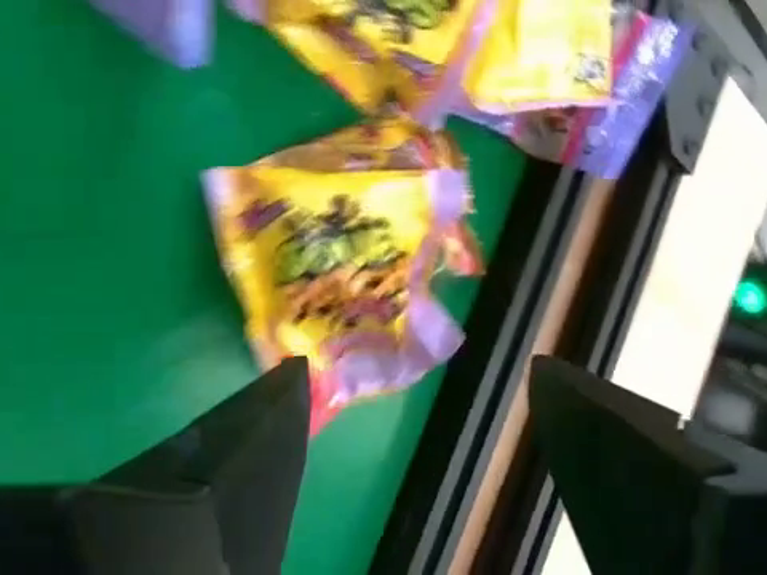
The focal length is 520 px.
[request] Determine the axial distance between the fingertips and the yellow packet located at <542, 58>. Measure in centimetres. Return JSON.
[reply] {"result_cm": 9.3}
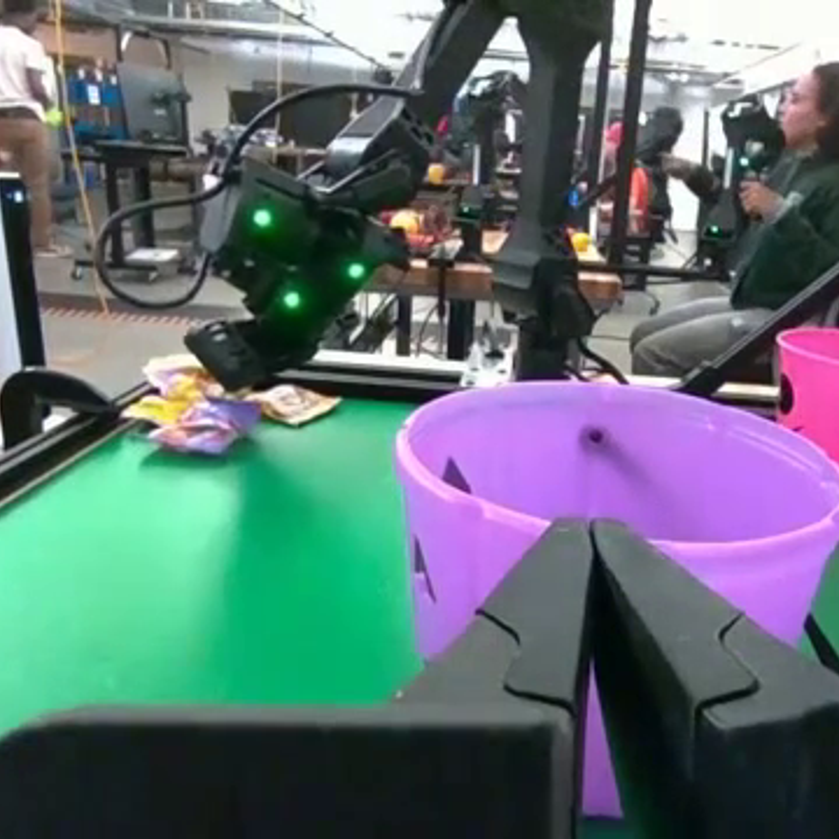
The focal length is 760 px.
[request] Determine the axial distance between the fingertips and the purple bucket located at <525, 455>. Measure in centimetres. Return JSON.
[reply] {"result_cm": 25.3}
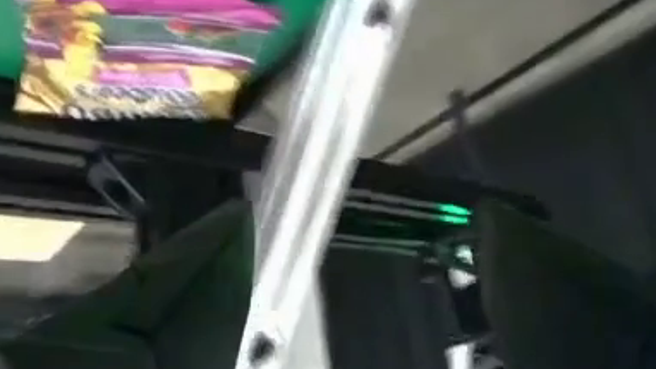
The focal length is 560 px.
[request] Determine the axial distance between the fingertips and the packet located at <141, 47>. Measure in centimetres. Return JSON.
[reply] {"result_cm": 10.3}
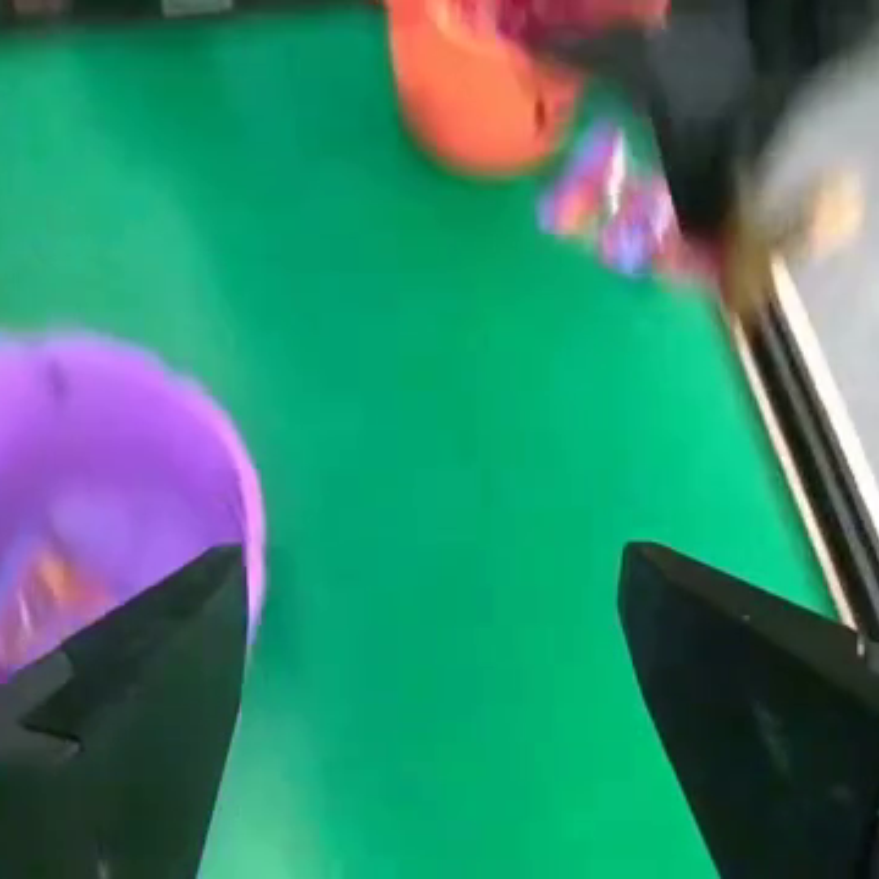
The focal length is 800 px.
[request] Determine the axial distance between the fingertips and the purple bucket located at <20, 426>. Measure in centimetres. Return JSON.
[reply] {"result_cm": 24.7}
